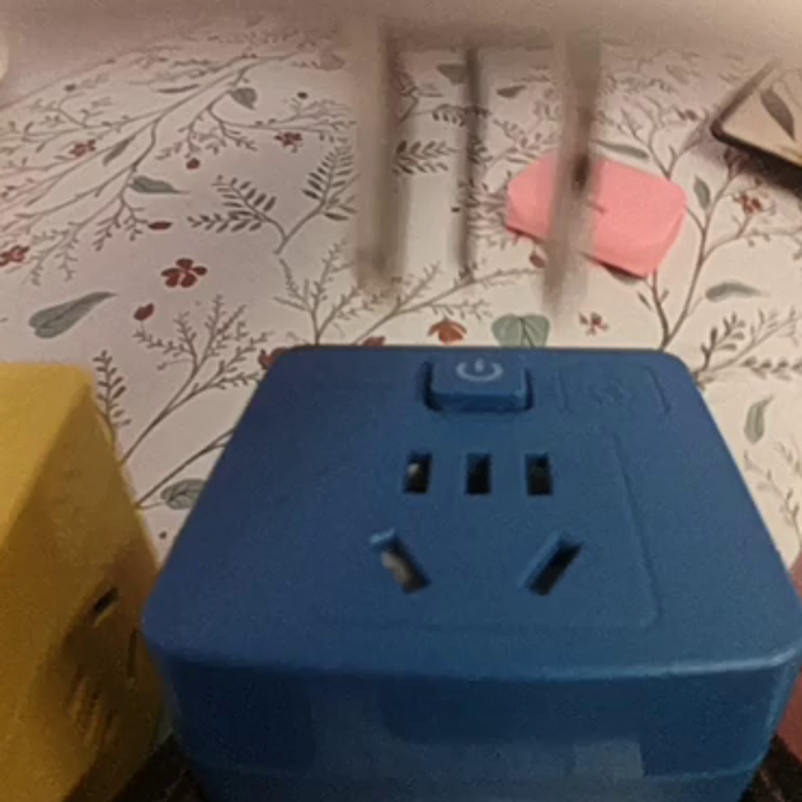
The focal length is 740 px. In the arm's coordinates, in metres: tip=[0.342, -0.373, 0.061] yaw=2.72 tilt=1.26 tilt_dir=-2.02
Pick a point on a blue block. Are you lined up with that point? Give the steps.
Blue block: at (478, 619)
Going straight down, the gripper lands at: (471, 734)
Error right in the picture ≈ -0.002 m
Error up in the picture ≈ -0.004 m
Picture right, in the arm's axes = (cos(yaw), sin(yaw)) = (cos(2.72), sin(2.72)) = (-0.912, 0.409)
Picture up, in the arm's axes = (-sin(yaw), cos(yaw)) = (-0.409, -0.912)
Move = error right · picture right + error up · picture up = -0.002 · (-0.912, 0.409) + (-0.004) · (-0.409, -0.912) = (0.003, 0.003) m
Goal = tip + move = (0.342, -0.373) + (0.003, 0.003) = (0.345, -0.370) m
Distance to move = √(0.003² + 0.003²) = 0.004 m
Lined up (within 0.02 m)? 0.004 < 0.02, so yes
